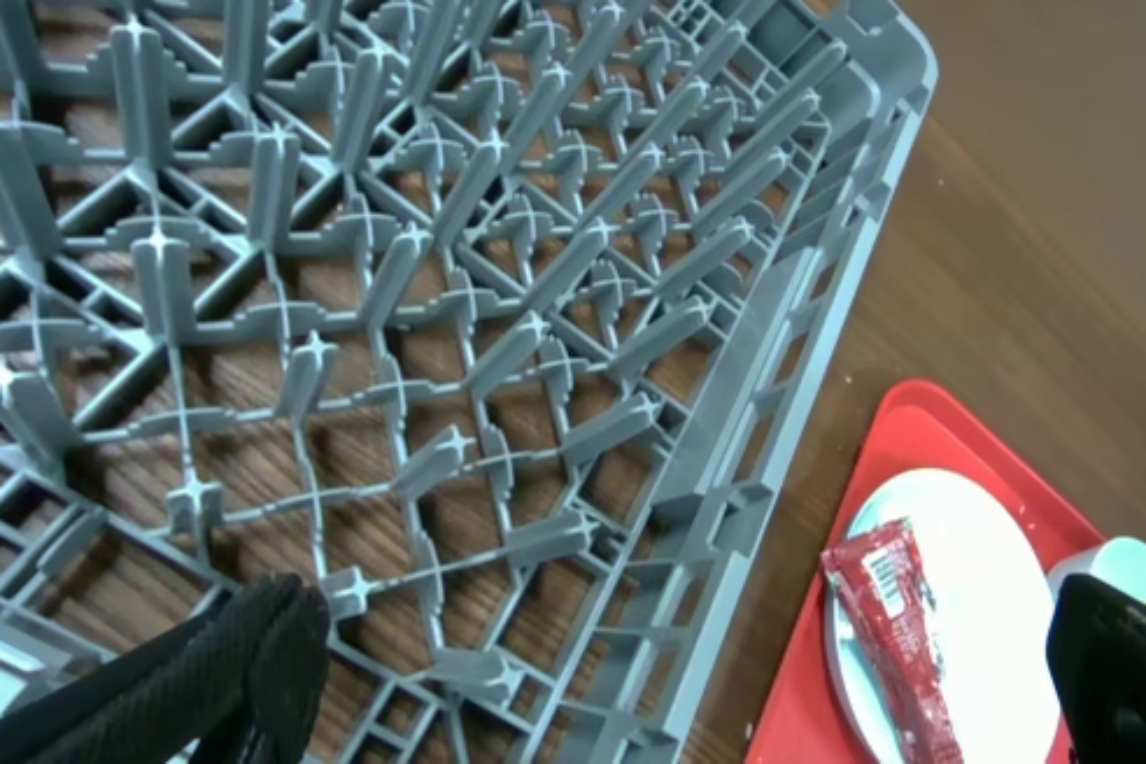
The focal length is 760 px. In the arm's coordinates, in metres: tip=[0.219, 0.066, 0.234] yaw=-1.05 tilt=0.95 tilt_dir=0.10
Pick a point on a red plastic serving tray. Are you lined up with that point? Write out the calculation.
Red plastic serving tray: pixel (928, 434)
Going straight down, the gripper lands at: (369, 632)
Offset right in the image ~ 0.327 m
Offset up in the image ~ 0.128 m
Image right, in the arm's axes = (cos(yaw), sin(yaw)) = (cos(-1.05), sin(-1.05)) = (0.498, -0.867)
Image up, in the arm's axes = (-sin(yaw), cos(yaw)) = (0.867, 0.498)
Move = offset right * image right + offset up * image up = 0.327 * (0.498, -0.867) + 0.128 * (0.867, 0.498) = (0.274, -0.220) m
Goal = tip + move = (0.219, 0.066) + (0.274, -0.220) = (0.493, -0.154) m
Length of the move = sqrt(0.274**2 + (-0.220)**2) = 0.351 m
Lined up (within 0.02 m)? 0.351 >= 0.02, so no
